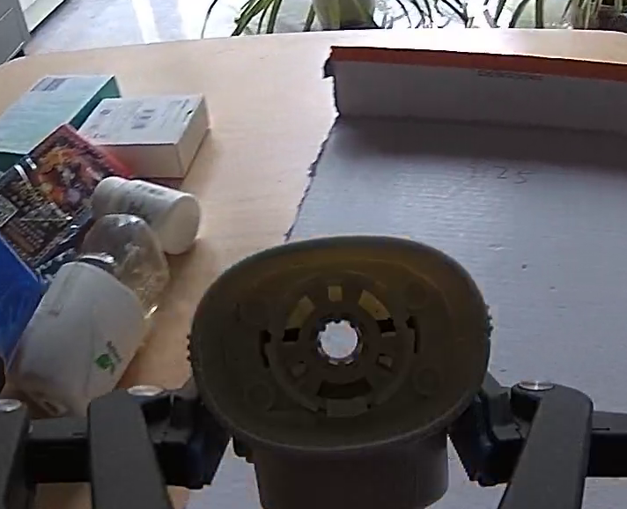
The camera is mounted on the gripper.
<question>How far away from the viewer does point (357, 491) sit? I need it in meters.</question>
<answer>about 0.100 m</answer>
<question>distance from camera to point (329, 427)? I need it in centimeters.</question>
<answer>about 9.9 cm</answer>
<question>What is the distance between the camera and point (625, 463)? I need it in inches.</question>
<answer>about 3.3 in</answer>
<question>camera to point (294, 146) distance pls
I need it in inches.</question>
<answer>about 15.6 in</answer>
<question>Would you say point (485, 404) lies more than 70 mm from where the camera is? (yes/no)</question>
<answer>yes</answer>
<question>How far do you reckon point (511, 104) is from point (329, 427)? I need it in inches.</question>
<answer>about 12.6 in</answer>
